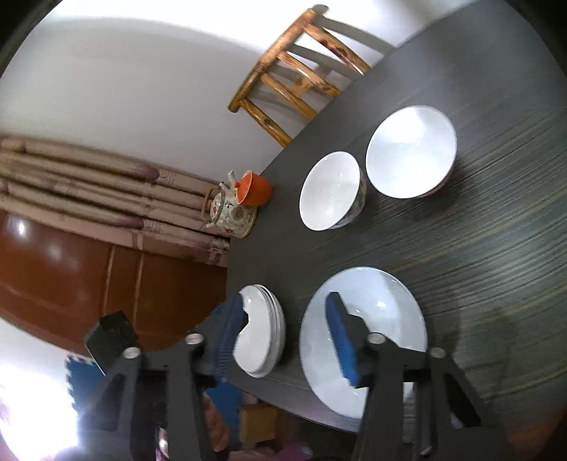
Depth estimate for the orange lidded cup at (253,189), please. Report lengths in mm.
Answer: Approximately 493 mm.
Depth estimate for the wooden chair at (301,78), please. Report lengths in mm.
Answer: Approximately 458 mm.
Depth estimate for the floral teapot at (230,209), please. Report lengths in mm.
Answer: Approximately 547 mm.
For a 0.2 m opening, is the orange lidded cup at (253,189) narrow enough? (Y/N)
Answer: Y.
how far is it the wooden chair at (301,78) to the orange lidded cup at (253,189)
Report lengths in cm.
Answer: Close to 33.2 cm.
